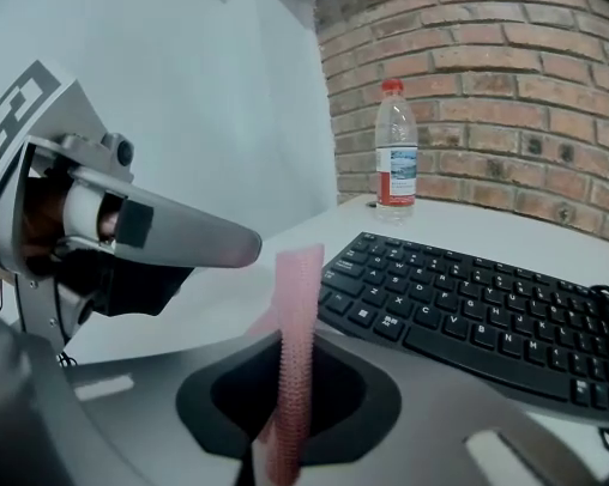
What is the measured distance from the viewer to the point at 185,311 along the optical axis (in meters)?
0.166

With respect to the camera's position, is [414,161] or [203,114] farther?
[203,114]

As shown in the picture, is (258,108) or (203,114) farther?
(258,108)

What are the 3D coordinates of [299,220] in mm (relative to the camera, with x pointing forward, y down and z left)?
(525, -65, 16)

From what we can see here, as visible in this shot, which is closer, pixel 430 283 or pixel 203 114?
pixel 430 283

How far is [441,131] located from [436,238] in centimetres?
28.1

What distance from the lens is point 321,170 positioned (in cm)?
53.1

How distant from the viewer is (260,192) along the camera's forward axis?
424 mm

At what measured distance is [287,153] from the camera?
0.443 meters

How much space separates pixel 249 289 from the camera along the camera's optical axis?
0.192m

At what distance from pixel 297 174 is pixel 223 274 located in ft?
1.178

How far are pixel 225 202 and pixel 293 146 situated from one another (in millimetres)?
235

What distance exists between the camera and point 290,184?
0.476 meters

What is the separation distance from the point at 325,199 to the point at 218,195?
0.332 meters

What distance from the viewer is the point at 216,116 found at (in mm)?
316

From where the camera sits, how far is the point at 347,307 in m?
0.122

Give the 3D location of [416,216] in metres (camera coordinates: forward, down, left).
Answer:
(0.313, -0.051, -0.213)
